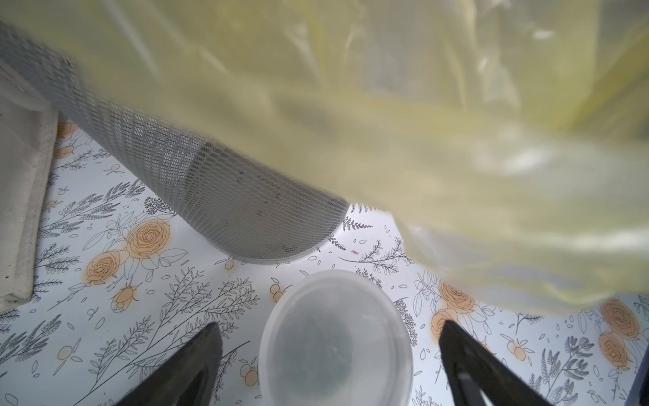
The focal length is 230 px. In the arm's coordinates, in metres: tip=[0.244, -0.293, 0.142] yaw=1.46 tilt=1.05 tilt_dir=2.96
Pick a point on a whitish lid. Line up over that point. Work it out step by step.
Whitish lid: pixel (335, 338)
Where the gripper would land: (326, 332)
Error right in the image ≈ 0.004 m
Error up in the image ≈ -0.002 m
Image right, in the arm's axes = (cos(yaw), sin(yaw)) = (cos(1.46), sin(1.46)) = (0.111, 0.994)
Image up, in the arm's axes = (-sin(yaw), cos(yaw)) = (-0.994, 0.111)
Move = error right × image right + error up × image up = 0.004 × (0.111, 0.994) + (-0.002) × (-0.994, 0.111) = (0.002, 0.004) m
Goal = tip + move = (0.244, -0.293) + (0.002, 0.004) = (0.246, -0.289) m
Distance to move = √(0.002² + 0.004²) = 0.004 m
Lined up to begin with (within 0.02 m)? 0.004 < 0.02, so yes
